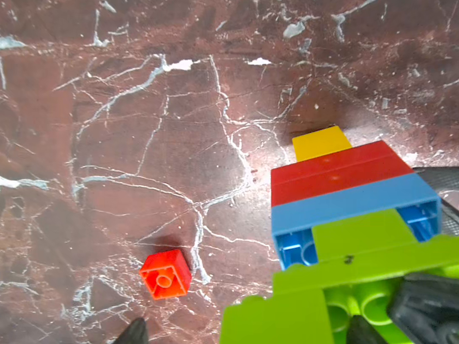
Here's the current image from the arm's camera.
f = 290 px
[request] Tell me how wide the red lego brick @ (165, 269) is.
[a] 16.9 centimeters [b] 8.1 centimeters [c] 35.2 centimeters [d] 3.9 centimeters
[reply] d
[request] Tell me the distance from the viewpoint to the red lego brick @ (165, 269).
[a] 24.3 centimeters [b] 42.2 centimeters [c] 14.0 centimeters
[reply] a
